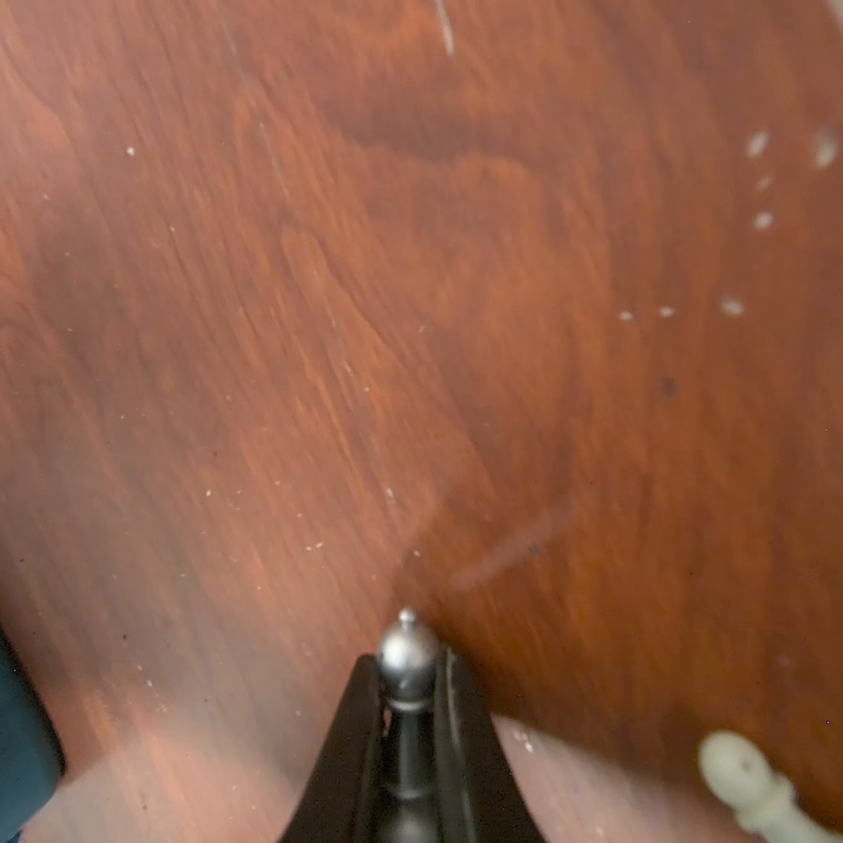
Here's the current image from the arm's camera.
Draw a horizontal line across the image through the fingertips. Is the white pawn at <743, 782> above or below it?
below

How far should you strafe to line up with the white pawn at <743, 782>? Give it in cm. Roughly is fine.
right 4 centimeters

